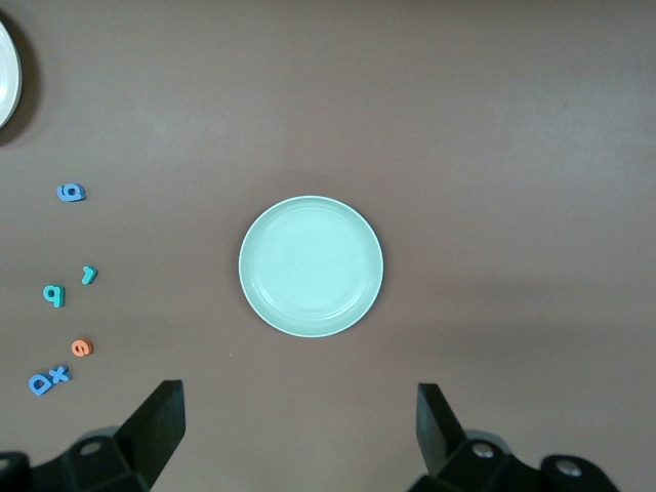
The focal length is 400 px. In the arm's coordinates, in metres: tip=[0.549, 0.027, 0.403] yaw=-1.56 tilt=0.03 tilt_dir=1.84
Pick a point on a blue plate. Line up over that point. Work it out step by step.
Blue plate: pixel (311, 255)
Spot straight below the gripper: (329, 254)
Error right in the image ≈ -0.026 m
Error up in the image ≈ -0.002 m
Image right, in the arm's axes = (cos(yaw), sin(yaw)) = (cos(-1.56), sin(-1.56)) = (0.011, -1.000)
Image up, in the arm's axes = (-sin(yaw), cos(yaw)) = (1.000, 0.011)
Move = error right * image right + error up * image up = -0.026 * (0.011, -1.000) + (-0.002) * (1.000, 0.011) = (-0.002, 0.026) m
New position = tip + move = (0.549, 0.027) + (-0.002, 0.026) = (0.547, 0.053) m
Length of the move = sqrt((-0.002)^2 + 0.026^2) = 0.026 m
Lined up to begin with (within 0.02 m)? 0.026 >= 0.02, so no
